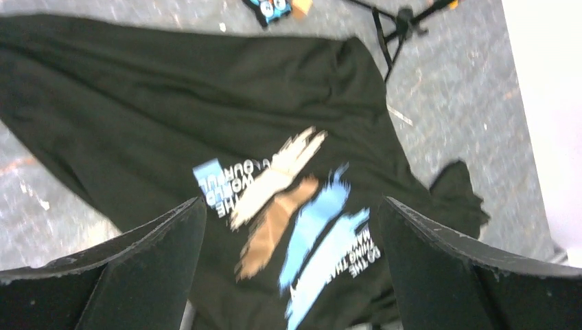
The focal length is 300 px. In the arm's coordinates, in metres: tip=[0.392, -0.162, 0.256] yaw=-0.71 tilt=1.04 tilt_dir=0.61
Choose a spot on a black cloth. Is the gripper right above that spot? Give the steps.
Black cloth: at (163, 117)
Going straight down, the gripper lands at: (218, 199)
Gap right in the image ≈ -0.065 m
Gap up in the image ≈ 0.096 m
Image right, in the arm's axes = (cos(yaw), sin(yaw)) = (cos(-0.71), sin(-0.71)) = (0.758, -0.652)
Image up, in the arm's axes = (-sin(yaw), cos(yaw)) = (0.652, 0.758)
Move = gap right × image right + gap up × image up = -0.065 × (0.758, -0.652) + 0.096 × (0.652, 0.758) = (0.013, 0.115) m
New position = tip + move = (0.392, -0.162) + (0.013, 0.115) = (0.405, -0.047) m
Distance to move = √(0.013² + 0.115²) = 0.116 m
Lined up (within 0.02 m)? 0.116 ≥ 0.02, so no
